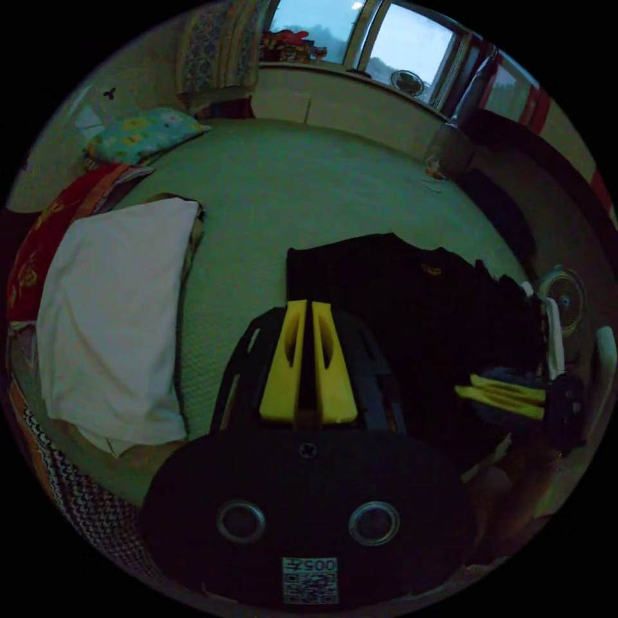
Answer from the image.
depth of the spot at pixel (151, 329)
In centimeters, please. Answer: 19.9 centimeters.
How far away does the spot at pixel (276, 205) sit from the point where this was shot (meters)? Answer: 0.417 meters.
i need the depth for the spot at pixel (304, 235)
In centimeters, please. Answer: 38.5 centimeters.
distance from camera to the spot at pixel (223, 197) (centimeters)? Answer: 39.4 centimeters.
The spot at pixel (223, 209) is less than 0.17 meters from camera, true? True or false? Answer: False.
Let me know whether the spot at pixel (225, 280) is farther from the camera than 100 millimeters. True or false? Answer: True.
